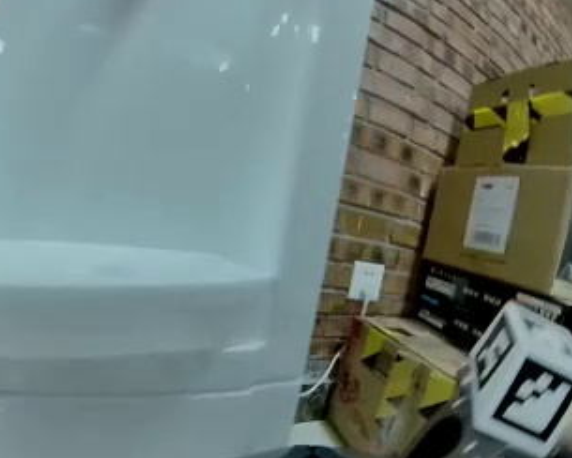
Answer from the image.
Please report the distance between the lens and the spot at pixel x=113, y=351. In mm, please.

98 mm.

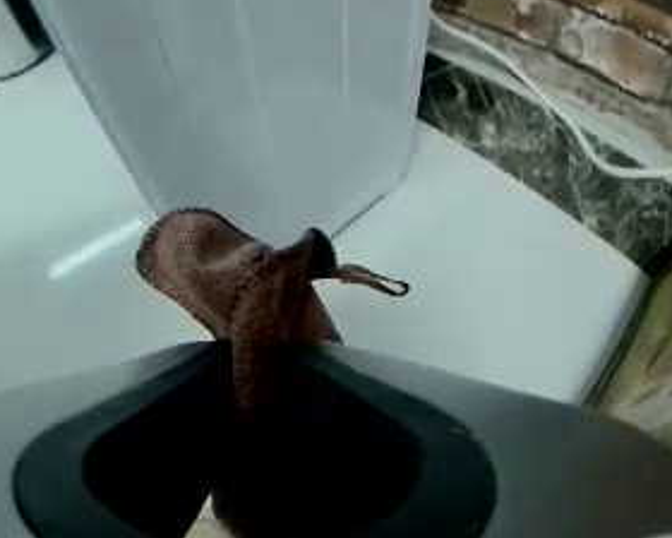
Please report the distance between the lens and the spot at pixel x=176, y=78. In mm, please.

163 mm.

